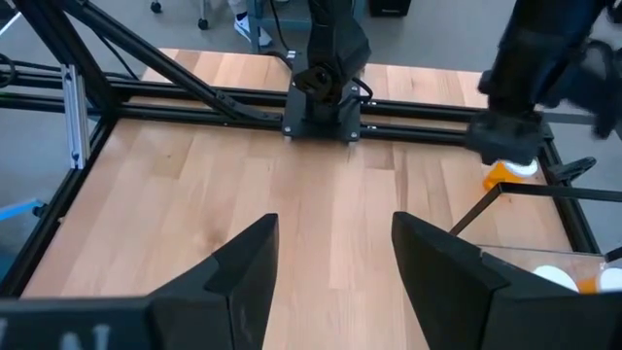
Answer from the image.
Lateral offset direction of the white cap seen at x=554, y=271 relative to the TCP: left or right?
Right.
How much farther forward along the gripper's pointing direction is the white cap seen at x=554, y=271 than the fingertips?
5.9 in.
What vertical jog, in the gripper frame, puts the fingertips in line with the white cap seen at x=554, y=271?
5.5 in down.
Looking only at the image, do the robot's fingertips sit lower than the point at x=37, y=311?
No.
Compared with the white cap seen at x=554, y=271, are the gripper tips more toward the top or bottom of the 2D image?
Top.
